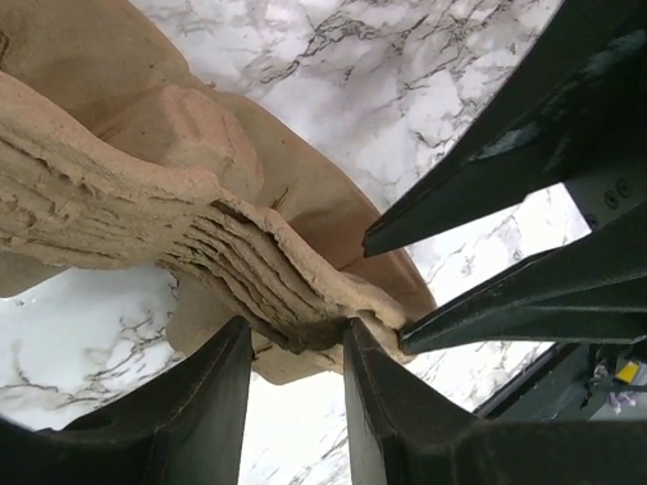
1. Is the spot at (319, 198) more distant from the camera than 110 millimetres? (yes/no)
Yes.
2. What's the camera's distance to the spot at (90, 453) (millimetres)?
~42 millimetres.
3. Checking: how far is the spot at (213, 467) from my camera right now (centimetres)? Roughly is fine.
~9 centimetres.
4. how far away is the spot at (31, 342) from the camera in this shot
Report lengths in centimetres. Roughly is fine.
~19 centimetres.
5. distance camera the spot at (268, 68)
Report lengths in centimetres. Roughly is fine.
~22 centimetres.
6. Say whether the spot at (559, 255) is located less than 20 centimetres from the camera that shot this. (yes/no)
Yes.
